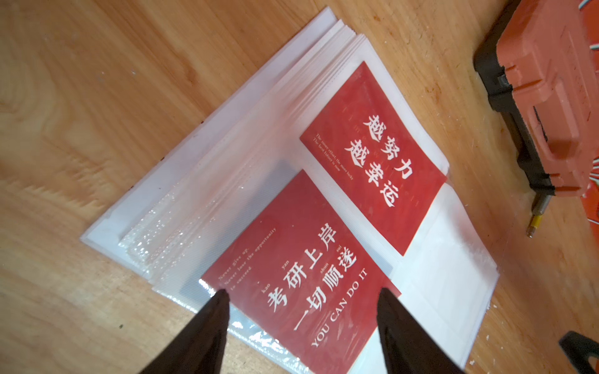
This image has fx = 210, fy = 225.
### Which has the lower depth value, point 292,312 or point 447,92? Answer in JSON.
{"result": "point 292,312"}

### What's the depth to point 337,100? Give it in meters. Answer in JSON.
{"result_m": 0.19}

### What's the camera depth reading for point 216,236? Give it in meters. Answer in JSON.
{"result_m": 0.15}

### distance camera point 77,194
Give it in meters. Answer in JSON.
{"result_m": 0.12}

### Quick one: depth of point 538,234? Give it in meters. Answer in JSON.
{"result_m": 0.38}

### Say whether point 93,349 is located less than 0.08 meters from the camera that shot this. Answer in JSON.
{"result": false}

